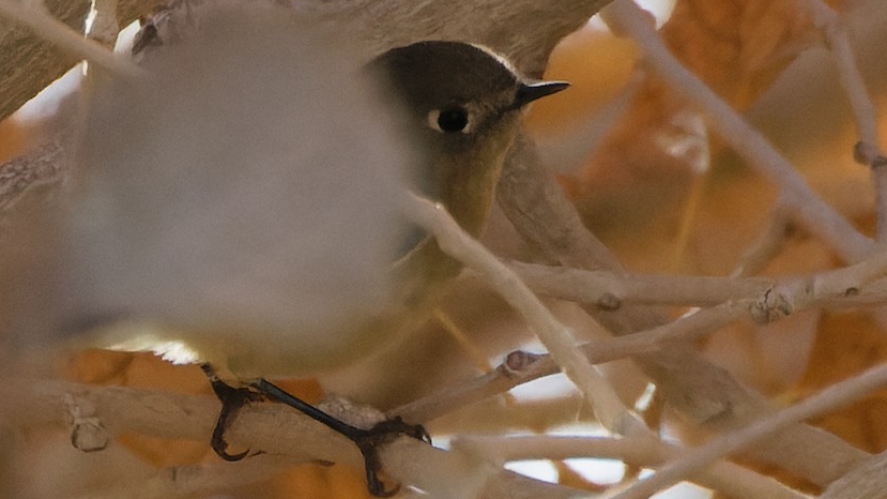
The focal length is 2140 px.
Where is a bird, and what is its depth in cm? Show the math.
Pixel: (276, 201)
Edge pixels: (57, 317), (565, 82)
Size in pixels = sqrt((565 - 57)^2 + (317 - 82)^2) = 560 px
True size: about 7.2 cm
Distance = focal length * true size / size in pixels = 2140 * 7.2 / 560 = 27.5 cm
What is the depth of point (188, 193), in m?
0.269
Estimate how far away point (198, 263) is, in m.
0.263
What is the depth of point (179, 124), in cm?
27.5
